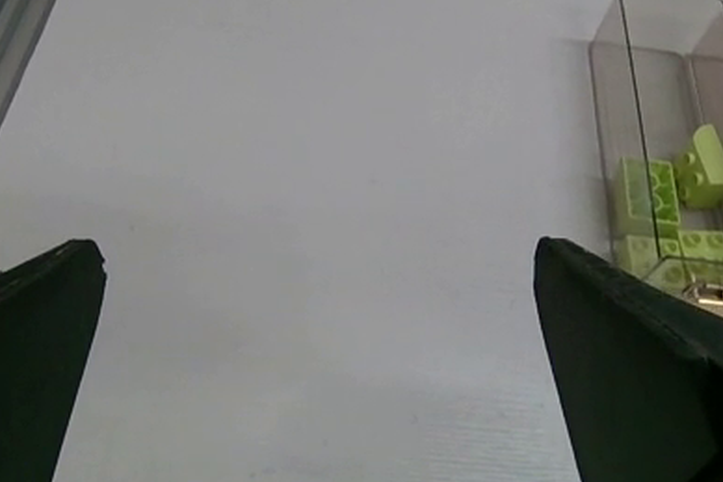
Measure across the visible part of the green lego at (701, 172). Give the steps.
Actual size ~ 4.2 cm
Edge pixels: (690, 146), (716, 206)
Size in pixels = sqrt((716 - 690)**2 + (206 - 146)**2) = 65 px
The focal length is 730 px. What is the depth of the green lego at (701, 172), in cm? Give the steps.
Depth = focal length * actual size / size in pixels = 730 * 4.2 / 65 = 47.2 cm
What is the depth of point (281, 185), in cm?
47.1
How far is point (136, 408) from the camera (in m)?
0.387
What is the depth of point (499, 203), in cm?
47.7
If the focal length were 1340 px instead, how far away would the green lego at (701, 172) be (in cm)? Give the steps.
Depth = focal length * actual size / size in pixels = 1340 * 4.2 / 65 = 86.6 cm
